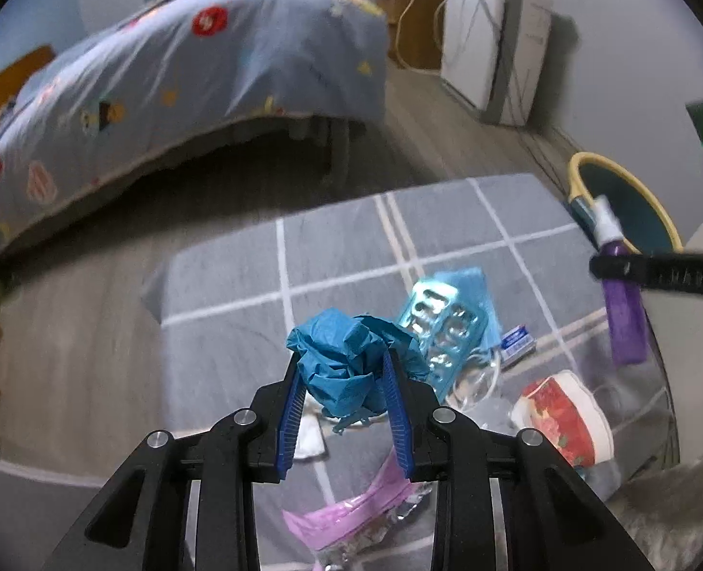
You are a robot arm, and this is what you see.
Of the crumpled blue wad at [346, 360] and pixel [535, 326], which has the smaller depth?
The crumpled blue wad at [346, 360]
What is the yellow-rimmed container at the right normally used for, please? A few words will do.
Holding rubbish
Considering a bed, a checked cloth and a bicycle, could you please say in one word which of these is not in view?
Bicycle
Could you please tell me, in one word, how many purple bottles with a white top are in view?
One
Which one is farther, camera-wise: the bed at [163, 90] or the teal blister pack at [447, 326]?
The bed
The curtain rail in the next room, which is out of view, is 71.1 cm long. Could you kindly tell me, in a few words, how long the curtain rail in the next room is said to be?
71.1 cm
